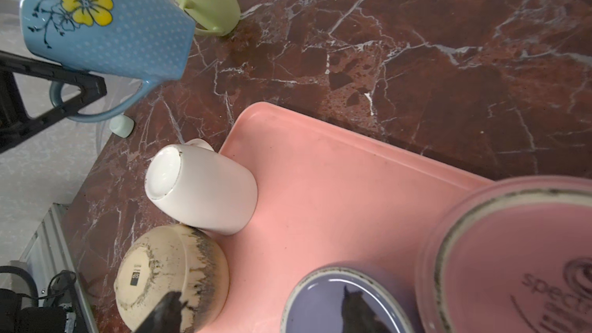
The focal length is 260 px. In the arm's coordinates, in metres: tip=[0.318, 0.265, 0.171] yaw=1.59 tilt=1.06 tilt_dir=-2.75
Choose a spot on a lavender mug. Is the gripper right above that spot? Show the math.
Lavender mug: pixel (314, 318)
Where the gripper would land: (330, 304)
Offset right in the picture ≈ -0.010 m
Offset up in the picture ≈ -0.007 m
Picture right, in the arm's axes = (cos(yaw), sin(yaw)) = (cos(1.59), sin(1.59)) = (-0.019, 1.000)
Picture up, in the arm's axes = (-sin(yaw), cos(yaw)) = (-1.000, -0.019)
Move = offset right × picture right + offset up × picture up = -0.010 × (-0.019, 1.000) + (-0.007) × (-1.000, -0.019) = (0.007, -0.010) m
Target = tip + move = (0.318, 0.265) + (0.007, -0.010) = (0.325, 0.255) m
Distance to move = √(0.007² + (-0.010)²) = 0.012 m
Lined up (within 0.02 m)? 0.012 < 0.02, so yes
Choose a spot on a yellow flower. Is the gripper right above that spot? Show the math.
Yellow flower: pixel (86, 3)
Where the gripper would land: (330, 304)
Offset right in the picture ≈ -0.096 m
Offset up in the picture ≈ 0.160 m
Picture right, in the arm's axes = (cos(yaw), sin(yaw)) = (cos(1.59), sin(1.59)) = (-0.019, 1.000)
Picture up, in the arm's axes = (-sin(yaw), cos(yaw)) = (-1.000, -0.019)
Move = offset right × picture right + offset up × picture up = -0.096 × (-0.019, 1.000) + 0.160 × (-1.000, -0.019) = (-0.158, -0.099) m
Target = tip + move = (0.318, 0.265) + (-0.158, -0.099) = (0.160, 0.166) m
Distance to move = √((-0.158)² + (-0.099)²) = 0.186 m
Lined up (within 0.02 m)? 0.186 ≥ 0.02, so no
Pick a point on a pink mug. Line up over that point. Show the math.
Pink mug: pixel (543, 282)
Where the gripper would land: (330, 304)
Offset right in the picture ≈ 0.086 m
Offset up in the picture ≈ 0.007 m
Picture right, in the arm's axes = (cos(yaw), sin(yaw)) = (cos(1.59), sin(1.59)) = (-0.019, 1.000)
Picture up, in the arm's axes = (-sin(yaw), cos(yaw)) = (-1.000, -0.019)
Move = offset right × picture right + offset up × picture up = 0.086 × (-0.019, 1.000) + 0.007 × (-1.000, -0.019) = (-0.009, 0.086) m
Target = tip + move = (0.318, 0.265) + (-0.009, 0.086) = (0.309, 0.351) m
Distance to move = √((-0.009)² + 0.086²) = 0.086 m
Lined up before the move (within 0.02 m)? 0.086 ≥ 0.02, so no
